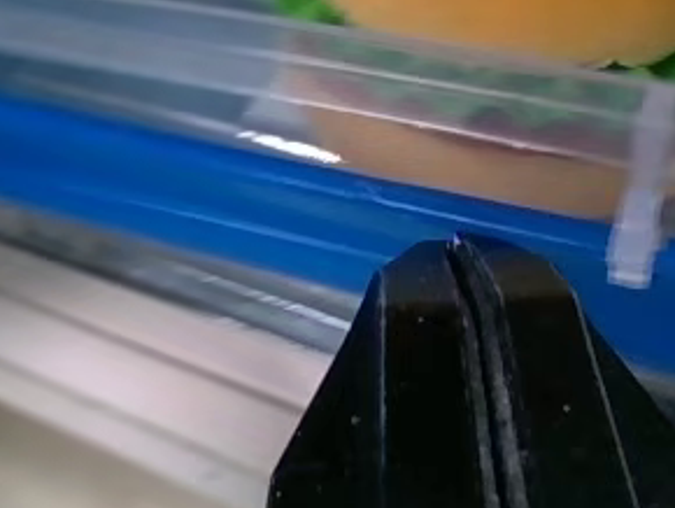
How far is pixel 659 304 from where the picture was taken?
0.364 ft

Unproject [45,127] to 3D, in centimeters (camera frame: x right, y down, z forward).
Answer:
(-5.0, -2.2, 16.3)

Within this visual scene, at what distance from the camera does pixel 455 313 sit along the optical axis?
76mm

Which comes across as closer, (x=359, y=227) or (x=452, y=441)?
(x=452, y=441)

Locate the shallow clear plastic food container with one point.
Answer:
(375, 106)

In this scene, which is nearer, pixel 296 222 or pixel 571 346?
pixel 571 346

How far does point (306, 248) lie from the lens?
0.496ft

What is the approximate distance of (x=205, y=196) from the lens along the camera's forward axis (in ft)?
0.512

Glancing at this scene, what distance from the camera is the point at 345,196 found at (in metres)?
0.139

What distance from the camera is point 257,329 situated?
6.82 inches

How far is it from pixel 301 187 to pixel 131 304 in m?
0.054

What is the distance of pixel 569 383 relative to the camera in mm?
69

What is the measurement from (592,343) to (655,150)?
1.79 inches

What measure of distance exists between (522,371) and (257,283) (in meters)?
0.115

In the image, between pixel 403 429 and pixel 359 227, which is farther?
pixel 359 227

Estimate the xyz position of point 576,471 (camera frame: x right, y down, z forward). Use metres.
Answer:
(0.016, 0.015, 0.063)

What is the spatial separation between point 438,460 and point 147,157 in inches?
4.13

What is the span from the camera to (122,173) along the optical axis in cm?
16.2
